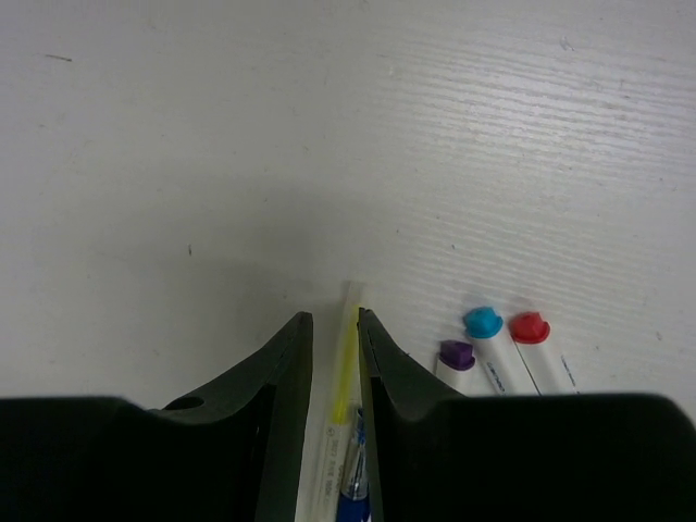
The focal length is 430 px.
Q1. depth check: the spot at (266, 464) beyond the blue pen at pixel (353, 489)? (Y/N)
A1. N

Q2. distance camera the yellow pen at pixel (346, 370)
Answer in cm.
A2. 16.2 cm, roughly.

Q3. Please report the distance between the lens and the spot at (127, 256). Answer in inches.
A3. Somewhere near 6.3 in.

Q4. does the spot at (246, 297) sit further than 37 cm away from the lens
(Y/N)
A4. N

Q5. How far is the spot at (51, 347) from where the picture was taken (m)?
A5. About 0.171 m from the camera.

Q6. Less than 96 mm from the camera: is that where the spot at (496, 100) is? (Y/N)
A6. N

